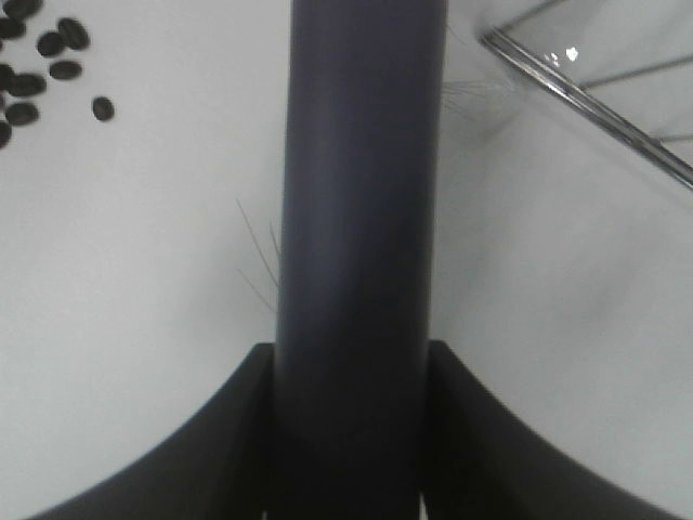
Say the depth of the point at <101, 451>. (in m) I'd say 0.215 meters.
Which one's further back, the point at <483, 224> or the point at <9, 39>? The point at <483, 224> is more distant.
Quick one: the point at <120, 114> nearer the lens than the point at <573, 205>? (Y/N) Y
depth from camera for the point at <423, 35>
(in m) 0.093 meters or so.
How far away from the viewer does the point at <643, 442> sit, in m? I'd say 0.251 meters.
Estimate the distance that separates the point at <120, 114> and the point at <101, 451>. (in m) The distance is about 0.130 meters.
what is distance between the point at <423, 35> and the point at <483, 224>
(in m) roughly 0.137 meters
